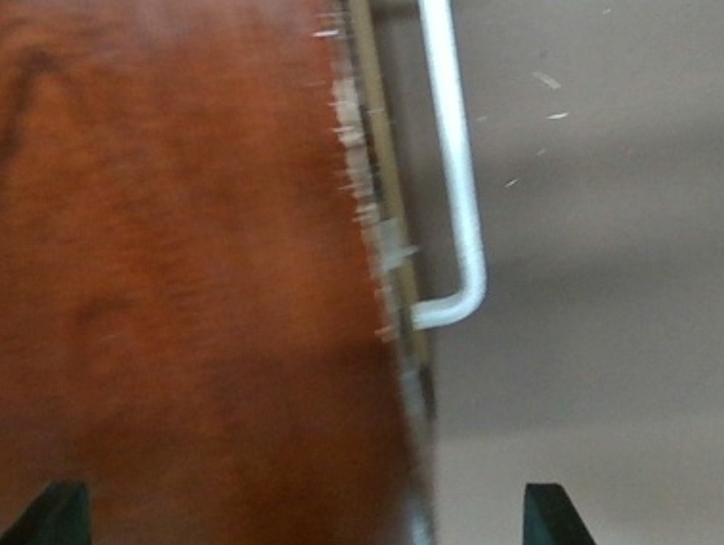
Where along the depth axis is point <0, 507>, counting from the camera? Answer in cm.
31.2 cm

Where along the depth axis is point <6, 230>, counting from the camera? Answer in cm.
26.2 cm

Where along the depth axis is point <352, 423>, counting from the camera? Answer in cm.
28.1 cm

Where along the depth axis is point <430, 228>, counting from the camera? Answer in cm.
47.3 cm

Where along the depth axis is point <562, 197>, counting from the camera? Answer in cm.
45.9 cm

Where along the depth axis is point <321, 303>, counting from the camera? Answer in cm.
26.3 cm

